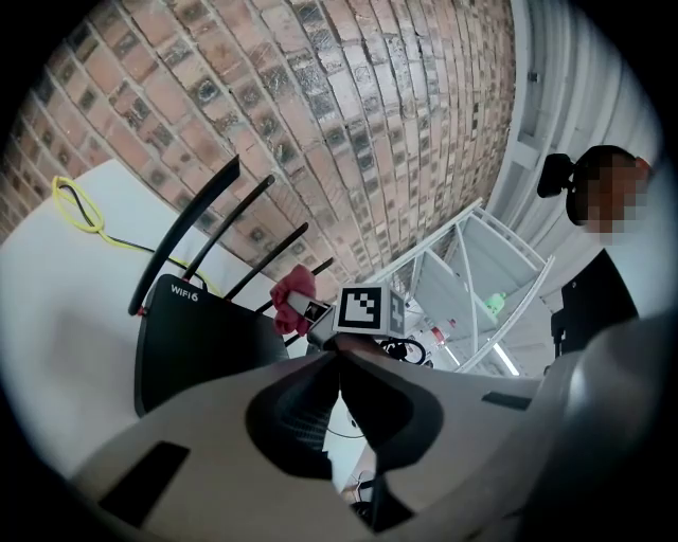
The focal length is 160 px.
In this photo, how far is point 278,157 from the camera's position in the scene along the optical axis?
303 mm

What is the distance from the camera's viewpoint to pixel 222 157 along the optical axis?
247 millimetres

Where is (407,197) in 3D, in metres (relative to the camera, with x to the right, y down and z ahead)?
(0.280, -0.289, 0.584)

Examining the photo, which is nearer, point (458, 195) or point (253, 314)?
point (253, 314)

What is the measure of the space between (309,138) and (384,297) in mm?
373

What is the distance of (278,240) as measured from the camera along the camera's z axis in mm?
463

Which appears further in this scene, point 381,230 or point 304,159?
point 381,230

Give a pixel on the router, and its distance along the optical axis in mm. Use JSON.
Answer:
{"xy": [197, 339], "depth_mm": 148}

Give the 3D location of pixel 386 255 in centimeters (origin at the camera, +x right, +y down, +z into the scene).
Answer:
(25.6, -7.0, 82.6)

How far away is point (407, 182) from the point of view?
52.9cm

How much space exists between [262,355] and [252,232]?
0.316m

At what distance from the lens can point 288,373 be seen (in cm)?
6.7

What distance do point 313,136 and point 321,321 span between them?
38.8 cm

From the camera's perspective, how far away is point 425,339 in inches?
32.52

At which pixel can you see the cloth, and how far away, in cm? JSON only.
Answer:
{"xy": [292, 286], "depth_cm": 29.3}

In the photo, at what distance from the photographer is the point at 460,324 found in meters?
0.888

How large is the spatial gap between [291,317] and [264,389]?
22.4 centimetres

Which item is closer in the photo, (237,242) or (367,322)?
(367,322)

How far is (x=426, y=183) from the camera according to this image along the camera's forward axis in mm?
575
